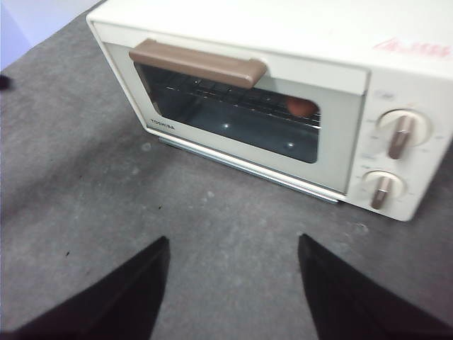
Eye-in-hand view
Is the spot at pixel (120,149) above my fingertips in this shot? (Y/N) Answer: Y
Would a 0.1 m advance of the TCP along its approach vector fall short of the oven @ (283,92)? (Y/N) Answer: Y
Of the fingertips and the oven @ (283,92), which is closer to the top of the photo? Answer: the oven @ (283,92)
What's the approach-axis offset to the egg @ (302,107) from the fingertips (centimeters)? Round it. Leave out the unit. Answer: 22
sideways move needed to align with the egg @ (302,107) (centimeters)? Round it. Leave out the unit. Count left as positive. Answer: -7
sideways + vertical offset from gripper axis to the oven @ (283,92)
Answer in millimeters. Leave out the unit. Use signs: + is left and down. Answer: [-44, -34]
